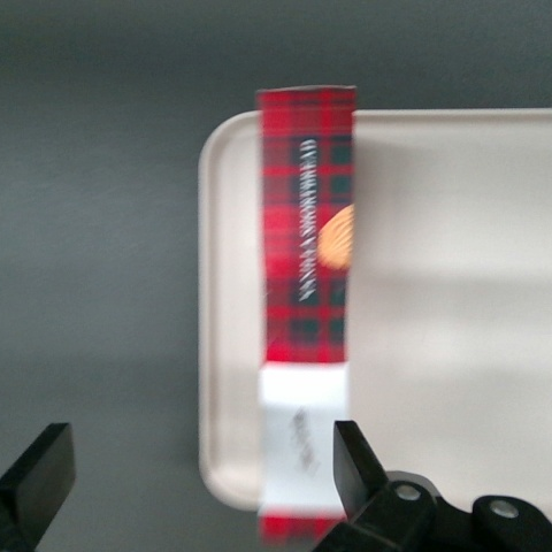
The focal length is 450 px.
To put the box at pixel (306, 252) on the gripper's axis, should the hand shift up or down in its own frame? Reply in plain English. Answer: You'd move up.
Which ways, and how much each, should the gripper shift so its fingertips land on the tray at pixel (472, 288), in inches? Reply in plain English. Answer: 6.8 inches to the right, 1.0 inches up and 5.4 inches forward.
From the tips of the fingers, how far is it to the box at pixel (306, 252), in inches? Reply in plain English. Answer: It measures 3.8 inches.
